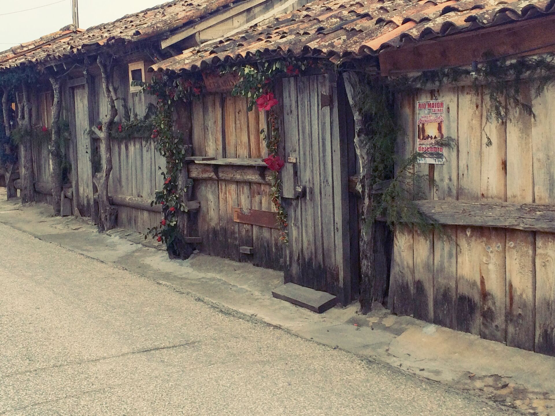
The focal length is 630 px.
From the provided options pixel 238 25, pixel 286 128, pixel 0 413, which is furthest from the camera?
pixel 238 25

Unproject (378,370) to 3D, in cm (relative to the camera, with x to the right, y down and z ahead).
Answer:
(77, 124, 481)

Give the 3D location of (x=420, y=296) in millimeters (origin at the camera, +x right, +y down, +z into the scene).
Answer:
(1308, 812, 5762)

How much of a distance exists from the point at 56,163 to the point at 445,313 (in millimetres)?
9793

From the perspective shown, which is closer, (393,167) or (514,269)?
(514,269)

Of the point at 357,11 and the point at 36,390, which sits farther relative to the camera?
the point at 357,11

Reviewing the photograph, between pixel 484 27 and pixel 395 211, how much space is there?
1760 mm

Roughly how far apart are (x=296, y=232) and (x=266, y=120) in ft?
4.67

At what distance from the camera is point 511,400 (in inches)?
167

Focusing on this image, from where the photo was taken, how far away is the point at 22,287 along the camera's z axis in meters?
7.25

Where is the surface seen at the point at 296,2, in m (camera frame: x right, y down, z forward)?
(0.31, -3.44, 10.56)

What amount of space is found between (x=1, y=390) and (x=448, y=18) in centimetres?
428

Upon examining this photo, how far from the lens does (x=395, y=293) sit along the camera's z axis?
19.7ft

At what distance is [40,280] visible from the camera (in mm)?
7641

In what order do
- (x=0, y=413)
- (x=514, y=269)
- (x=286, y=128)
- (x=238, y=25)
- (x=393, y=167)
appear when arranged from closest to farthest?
(x=0, y=413) → (x=514, y=269) → (x=393, y=167) → (x=286, y=128) → (x=238, y=25)

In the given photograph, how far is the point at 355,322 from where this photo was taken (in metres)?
6.03

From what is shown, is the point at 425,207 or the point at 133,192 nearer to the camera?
the point at 425,207

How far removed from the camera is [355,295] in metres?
6.52

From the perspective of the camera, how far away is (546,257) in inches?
188

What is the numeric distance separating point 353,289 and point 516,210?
2124mm

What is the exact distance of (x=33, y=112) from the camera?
14.5 metres

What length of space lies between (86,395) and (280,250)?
12.3 feet

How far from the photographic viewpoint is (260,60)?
669 centimetres
